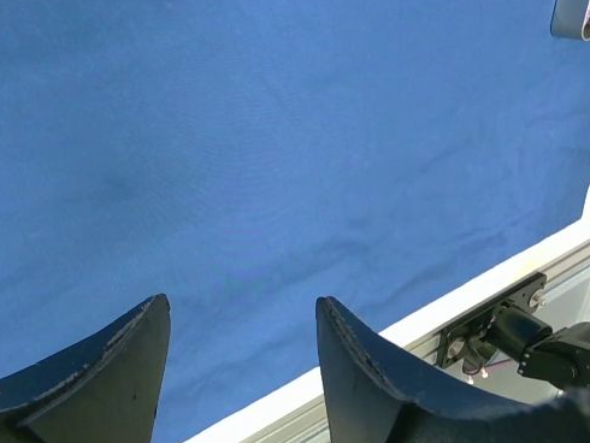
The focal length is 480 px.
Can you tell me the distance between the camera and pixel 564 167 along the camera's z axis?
1.869 ft

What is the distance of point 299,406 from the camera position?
0.481 m

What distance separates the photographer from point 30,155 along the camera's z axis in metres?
0.239

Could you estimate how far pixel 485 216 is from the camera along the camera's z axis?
51.6 centimetres

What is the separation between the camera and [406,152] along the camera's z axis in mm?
405

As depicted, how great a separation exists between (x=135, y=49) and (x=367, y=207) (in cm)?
22.5

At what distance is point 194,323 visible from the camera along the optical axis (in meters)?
0.346

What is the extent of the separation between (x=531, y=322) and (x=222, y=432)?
41.1 cm

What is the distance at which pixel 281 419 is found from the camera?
47.4 centimetres

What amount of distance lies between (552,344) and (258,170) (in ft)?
1.431

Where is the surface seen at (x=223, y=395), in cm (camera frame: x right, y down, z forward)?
(-6.2, 15.1, 39.9)

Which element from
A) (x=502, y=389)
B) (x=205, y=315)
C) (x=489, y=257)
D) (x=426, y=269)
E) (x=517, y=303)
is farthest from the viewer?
(x=502, y=389)

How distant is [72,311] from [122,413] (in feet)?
0.707

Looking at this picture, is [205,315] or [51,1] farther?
[205,315]

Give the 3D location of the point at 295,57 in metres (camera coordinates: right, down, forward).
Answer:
(0.000, -0.105, 0.310)

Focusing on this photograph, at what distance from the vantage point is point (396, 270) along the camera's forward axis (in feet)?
1.524

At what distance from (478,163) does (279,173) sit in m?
0.229

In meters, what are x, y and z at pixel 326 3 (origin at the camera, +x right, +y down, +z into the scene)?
(0.020, -0.138, 0.309)

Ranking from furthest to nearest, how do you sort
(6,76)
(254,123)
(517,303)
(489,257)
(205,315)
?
(517,303) > (489,257) > (205,315) > (254,123) > (6,76)

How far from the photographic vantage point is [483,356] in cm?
65.4

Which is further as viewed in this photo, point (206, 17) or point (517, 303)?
point (517, 303)

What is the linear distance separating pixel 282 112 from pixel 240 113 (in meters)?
0.032

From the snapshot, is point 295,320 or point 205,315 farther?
point 295,320
